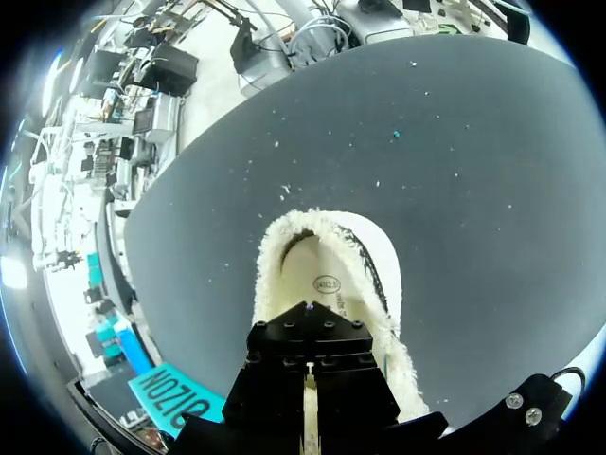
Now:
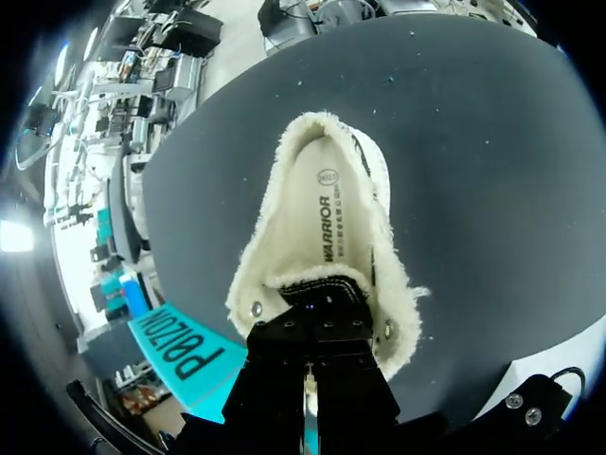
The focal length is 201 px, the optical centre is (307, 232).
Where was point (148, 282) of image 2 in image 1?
[144, 334]
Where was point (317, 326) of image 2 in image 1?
on the gripper
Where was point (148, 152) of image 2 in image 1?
[132, 197]
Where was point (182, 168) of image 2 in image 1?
[161, 235]
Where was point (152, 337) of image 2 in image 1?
[156, 401]
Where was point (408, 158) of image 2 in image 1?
[420, 238]
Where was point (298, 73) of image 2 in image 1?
[277, 128]
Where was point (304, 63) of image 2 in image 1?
[283, 113]
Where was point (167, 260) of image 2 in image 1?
[159, 324]
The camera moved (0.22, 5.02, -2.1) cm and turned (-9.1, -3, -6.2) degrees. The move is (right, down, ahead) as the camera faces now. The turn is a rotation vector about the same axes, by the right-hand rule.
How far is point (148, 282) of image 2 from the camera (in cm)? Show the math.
Same point in image 1: (144, 334)
Lens distortion: too large to triangulate
Depth ≈ 90.3 cm
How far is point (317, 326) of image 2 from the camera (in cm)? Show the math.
Same point in image 1: it moves with the camera, so can't triangulate
Depth ≈ 8.6 cm
